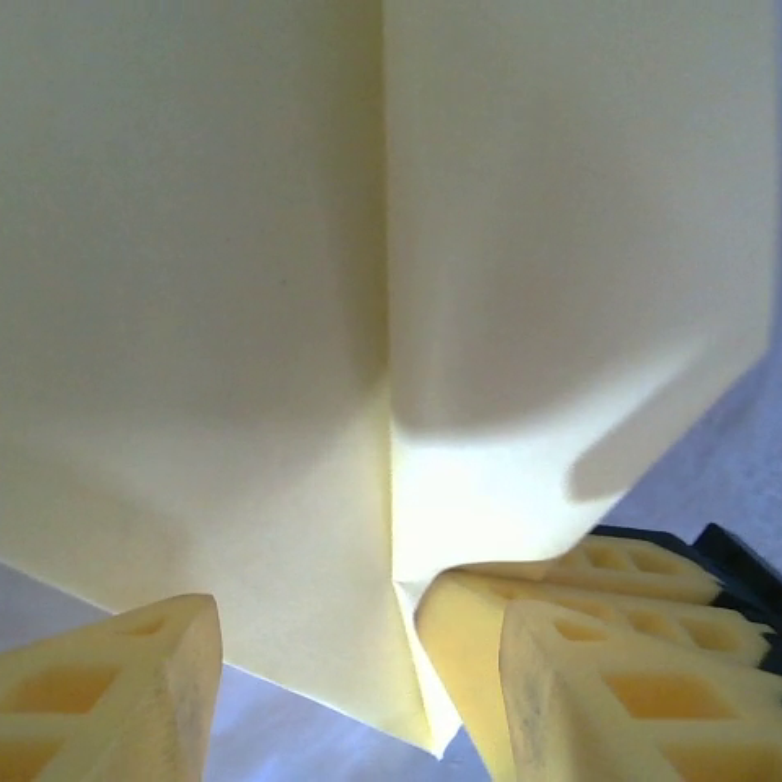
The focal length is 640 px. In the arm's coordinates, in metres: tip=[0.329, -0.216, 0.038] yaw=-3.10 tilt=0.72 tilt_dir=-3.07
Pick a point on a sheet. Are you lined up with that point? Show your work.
Sheet: pixel (206, 326)
Going straight down, the gripper lands at: (265, 548)
Offset right in the image ≈ -0.006 m
Offset up in the image ≈ 0.042 m
Image right, in the arm's axes = (cos(yaw), sin(yaw)) = (cos(-3.10), sin(-3.10)) = (-0.999, -0.042)
Image up, in the arm's axes = (-sin(yaw), cos(yaw)) = (0.042, -0.999)
Move = offset right × image right + offset up × image up = -0.006 × (-0.999, -0.042) + 0.042 × (0.042, -0.999) = (0.008, -0.042) m
Goal = tip + move = (0.329, -0.216) + (0.008, -0.042) = (0.337, -0.258) m
Distance to move = √(0.008² + (-0.042)²) = 0.043 m
Lined up (within 0.02 m)? 0.043 ≥ 0.02, so no
